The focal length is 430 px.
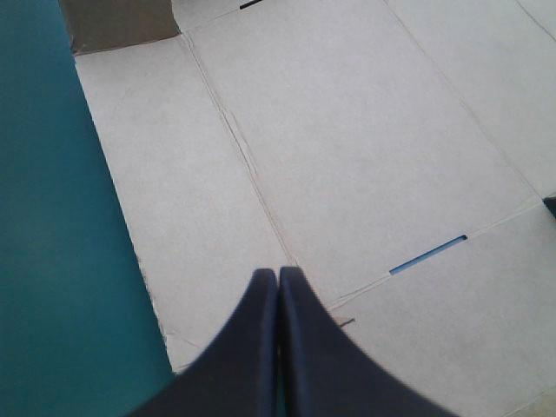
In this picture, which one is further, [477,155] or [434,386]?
[477,155]

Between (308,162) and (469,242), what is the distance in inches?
5.07

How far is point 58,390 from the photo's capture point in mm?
291

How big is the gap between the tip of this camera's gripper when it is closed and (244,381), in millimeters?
53

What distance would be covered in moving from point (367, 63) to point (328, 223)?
0.481ft

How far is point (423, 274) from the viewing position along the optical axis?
29.5 cm

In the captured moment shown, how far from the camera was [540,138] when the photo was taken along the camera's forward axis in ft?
1.065

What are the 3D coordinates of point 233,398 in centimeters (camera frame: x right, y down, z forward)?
(-0.6, 3.0, 6.2)

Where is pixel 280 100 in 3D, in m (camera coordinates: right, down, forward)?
(0.005, -0.073, 0.362)

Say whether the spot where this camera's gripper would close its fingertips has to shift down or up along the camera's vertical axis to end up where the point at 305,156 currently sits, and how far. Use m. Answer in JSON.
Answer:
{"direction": "up", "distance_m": 0.056}

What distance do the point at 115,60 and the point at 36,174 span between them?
0.405 ft

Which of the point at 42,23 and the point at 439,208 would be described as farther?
the point at 42,23

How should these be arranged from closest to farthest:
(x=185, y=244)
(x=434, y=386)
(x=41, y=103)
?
(x=434, y=386)
(x=185, y=244)
(x=41, y=103)

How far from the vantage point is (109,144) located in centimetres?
36.1

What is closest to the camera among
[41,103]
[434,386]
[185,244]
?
[434,386]

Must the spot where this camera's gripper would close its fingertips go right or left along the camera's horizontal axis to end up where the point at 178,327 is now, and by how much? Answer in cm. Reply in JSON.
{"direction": "left", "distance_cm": 6.8}

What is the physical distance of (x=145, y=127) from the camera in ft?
1.202

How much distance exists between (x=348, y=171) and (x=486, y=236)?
10.5 cm

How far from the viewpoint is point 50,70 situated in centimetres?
40.1

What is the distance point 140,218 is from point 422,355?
222 mm

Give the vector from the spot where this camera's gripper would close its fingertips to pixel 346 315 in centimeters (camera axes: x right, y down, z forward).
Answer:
(4.6, 5.5, 17.0)

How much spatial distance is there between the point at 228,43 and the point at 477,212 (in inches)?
9.96

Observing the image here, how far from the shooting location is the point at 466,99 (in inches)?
13.54

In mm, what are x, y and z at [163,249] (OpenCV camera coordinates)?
(-83, 47, 321)

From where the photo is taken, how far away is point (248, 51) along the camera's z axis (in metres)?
0.386

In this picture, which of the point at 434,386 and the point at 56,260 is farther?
the point at 56,260

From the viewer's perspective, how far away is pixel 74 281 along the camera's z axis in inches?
12.61
